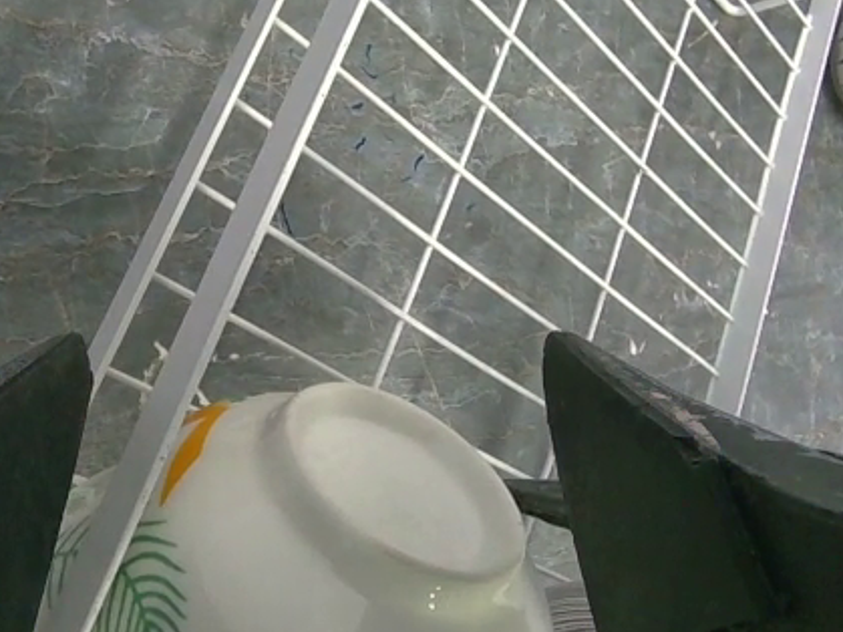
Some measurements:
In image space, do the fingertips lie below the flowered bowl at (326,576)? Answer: No.
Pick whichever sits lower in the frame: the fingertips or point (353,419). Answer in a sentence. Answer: Point (353,419) is lower in the frame.
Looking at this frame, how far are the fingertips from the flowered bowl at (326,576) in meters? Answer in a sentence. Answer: Distance from the claw tips to the flowered bowl at (326,576) is estimated at 0.040 m.
